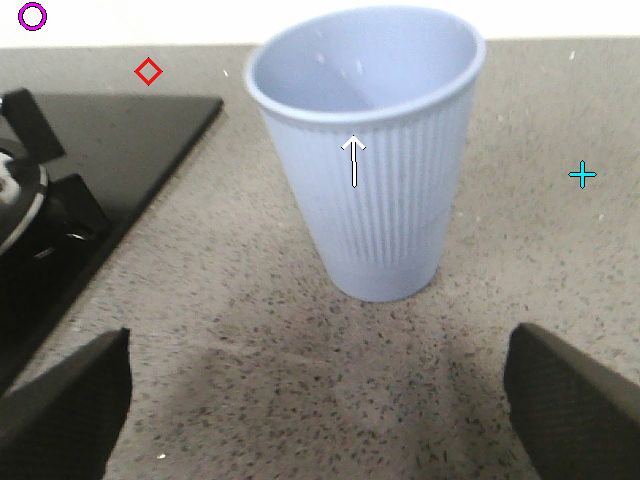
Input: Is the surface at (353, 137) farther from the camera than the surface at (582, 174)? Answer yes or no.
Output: No.
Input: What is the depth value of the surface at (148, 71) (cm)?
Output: Approximately 44.2 centimeters.
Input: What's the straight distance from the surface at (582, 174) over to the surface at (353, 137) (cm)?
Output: Approximately 17.9 centimeters.
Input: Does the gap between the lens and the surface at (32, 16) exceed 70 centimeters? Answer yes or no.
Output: No.
